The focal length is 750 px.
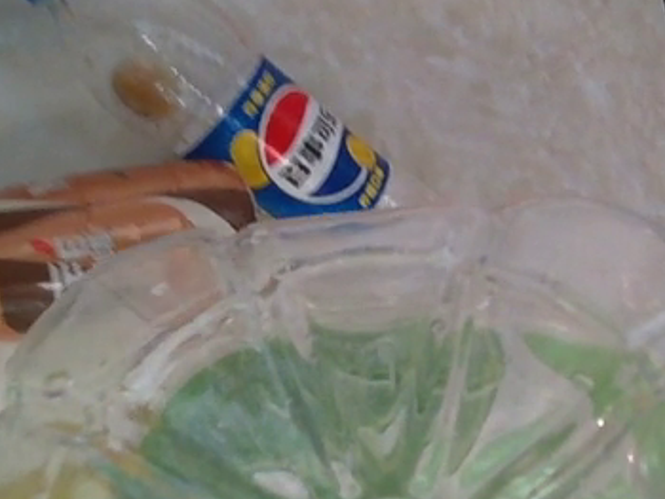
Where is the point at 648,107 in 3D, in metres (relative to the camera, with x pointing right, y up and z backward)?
(0.266, 0.120, -0.598)

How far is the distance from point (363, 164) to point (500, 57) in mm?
217

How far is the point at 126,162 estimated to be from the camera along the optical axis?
33.4cm

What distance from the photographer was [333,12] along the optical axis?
41.9cm

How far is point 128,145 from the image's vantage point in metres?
0.336

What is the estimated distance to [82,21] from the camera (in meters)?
0.310

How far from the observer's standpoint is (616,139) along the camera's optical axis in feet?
1.840

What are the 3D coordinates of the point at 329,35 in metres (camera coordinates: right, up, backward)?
(-0.001, 0.120, -0.415)

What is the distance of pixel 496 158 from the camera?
0.474 meters

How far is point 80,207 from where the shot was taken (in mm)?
263

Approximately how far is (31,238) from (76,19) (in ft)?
0.342

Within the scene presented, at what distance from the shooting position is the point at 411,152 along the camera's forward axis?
43.2cm

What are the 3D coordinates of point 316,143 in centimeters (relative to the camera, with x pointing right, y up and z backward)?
(-0.6, 4.5, -31.9)

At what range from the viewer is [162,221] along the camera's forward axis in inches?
10.69

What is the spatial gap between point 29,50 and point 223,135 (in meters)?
0.091
